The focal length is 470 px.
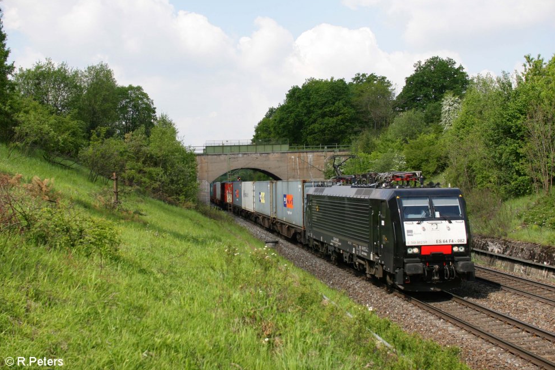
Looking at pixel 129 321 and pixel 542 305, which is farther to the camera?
pixel 542 305

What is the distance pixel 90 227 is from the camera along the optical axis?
8.92 m

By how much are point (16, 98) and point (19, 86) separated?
53.8 feet

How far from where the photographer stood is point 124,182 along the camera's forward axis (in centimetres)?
2725

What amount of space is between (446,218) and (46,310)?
9926 mm

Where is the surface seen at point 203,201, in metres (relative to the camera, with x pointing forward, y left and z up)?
(53.38, 8.39, -1.84)

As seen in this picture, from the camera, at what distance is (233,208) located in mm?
46468

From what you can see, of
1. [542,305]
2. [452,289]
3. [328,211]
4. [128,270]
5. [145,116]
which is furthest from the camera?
[145,116]

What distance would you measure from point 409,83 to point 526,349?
73.0 m

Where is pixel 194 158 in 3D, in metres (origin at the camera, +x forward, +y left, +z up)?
(43.65, 7.70, 2.50)

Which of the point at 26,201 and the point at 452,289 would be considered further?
the point at 452,289

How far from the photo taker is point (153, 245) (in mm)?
11438

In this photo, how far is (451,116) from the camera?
51525 millimetres

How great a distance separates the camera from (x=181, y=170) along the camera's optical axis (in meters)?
34.2

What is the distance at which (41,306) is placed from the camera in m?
5.55

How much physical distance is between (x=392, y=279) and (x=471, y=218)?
1207 centimetres

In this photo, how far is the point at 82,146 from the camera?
3006cm

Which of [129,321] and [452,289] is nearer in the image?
[129,321]

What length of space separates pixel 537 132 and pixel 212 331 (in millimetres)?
20892

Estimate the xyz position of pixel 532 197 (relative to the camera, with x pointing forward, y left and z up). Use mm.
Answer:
(22726, -12374, -619)

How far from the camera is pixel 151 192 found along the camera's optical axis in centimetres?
3189

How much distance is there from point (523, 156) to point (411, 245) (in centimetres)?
1555

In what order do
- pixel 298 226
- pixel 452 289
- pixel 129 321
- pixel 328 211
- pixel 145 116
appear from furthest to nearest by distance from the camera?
pixel 145 116, pixel 298 226, pixel 328 211, pixel 452 289, pixel 129 321
